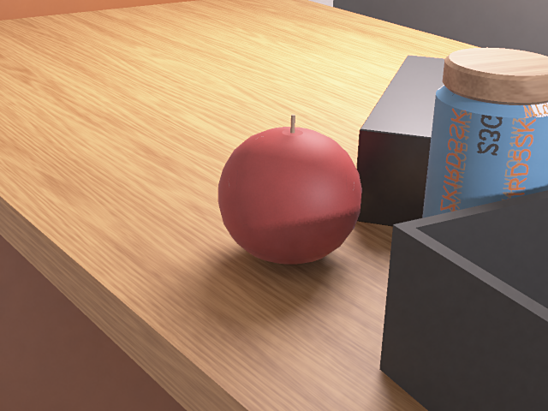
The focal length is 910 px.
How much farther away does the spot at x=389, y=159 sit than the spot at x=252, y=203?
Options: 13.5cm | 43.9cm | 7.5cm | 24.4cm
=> 7.5cm
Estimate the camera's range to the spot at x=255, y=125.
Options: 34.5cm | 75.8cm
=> 75.8cm
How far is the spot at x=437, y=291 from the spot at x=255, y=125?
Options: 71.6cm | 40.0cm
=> 40.0cm
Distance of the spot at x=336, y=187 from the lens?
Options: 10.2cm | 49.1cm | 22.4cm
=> 49.1cm
